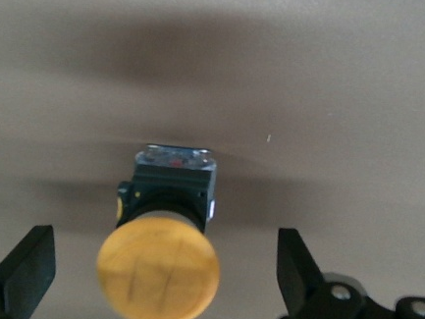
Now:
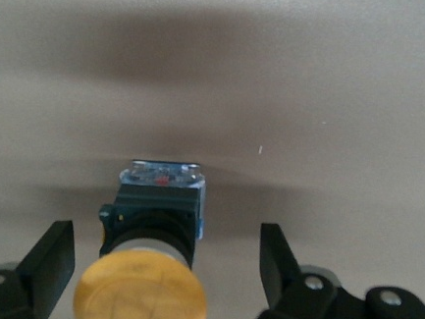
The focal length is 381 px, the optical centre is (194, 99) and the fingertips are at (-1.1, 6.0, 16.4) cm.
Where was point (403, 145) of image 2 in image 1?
[404, 138]
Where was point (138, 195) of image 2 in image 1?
[154, 175]
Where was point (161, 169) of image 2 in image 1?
[174, 153]
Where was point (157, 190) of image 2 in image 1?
[171, 171]
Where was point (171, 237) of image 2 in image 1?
[185, 211]
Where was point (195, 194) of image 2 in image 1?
[207, 176]
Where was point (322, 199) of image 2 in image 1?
[326, 188]
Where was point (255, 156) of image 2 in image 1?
[264, 144]
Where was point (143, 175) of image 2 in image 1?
[158, 157]
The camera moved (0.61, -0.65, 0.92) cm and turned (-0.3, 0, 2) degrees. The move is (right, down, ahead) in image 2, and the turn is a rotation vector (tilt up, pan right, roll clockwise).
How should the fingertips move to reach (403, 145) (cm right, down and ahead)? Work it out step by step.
Same point in image 1: (404, 138)
Lens distortion: small
With the camera's turn undone = (404, 138) rotated by (0.3, 0, -2) degrees = (405, 129)
Shift in y = 129 − 145 = -16 px
Pixels from centre = 129 − 99 = 30 px
Depth = (focal length × move down − pixels from centre × move ahead) / shift = (381 × (-0.65) − 30 × 0.92) / (-16) = (-247.65 − 27.6) / (-16) = -275.25 / (-16) = 17.2 cm
Right of the camera = (x − centre x) × depth / focal length = (403 − 194) × 17.2 / 381 = 9.4 cm
Down from the camera = (y − centre y) × depth / focal length = (145 − 99) × 17.2 / 381 = 2.1 cm
From the fingertips = (right, down, depth) − fingertips = (9.4, 2.1, 17.2) − (-1.1, 6.0, 16.4) = (10.5, -3.9, 0.8) cm
Between the fingers? no
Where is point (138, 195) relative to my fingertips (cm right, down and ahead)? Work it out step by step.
Same point in image 1: (154, 175)
Lens distortion: small
With the camera's turn undone = (154, 175) rotated by (0.3, 0, -2) degrees = (157, 174)
Shift in y = 174 − 195 = -21 px
Pixels from centre = 174 − 99 = 75 px
Depth = (focal length × move down − pixels from centre × move ahead) / shift = (381 × (-0.65) − 75 × 0.92) / (-21) = (-247.65 − 69) / (-21) = -316.65 / (-21) = 15.1 cm
Right of the camera = (x − centre x) × depth / focal length = (138 − 194) × 15.1 / 381 = -2.2 cm
Down from the camera = (y − centre y) × depth / focal length = (195 − 99) × 15.1 / 381 = 3.8 cm
From the fingertips = (right, down, depth) − fingertips = (-2.2, 3.8, 15.1) − (-1.1, 6.0, 16.4) = (-1.1, -2.2, -1.3) cm
Between the fingers? no
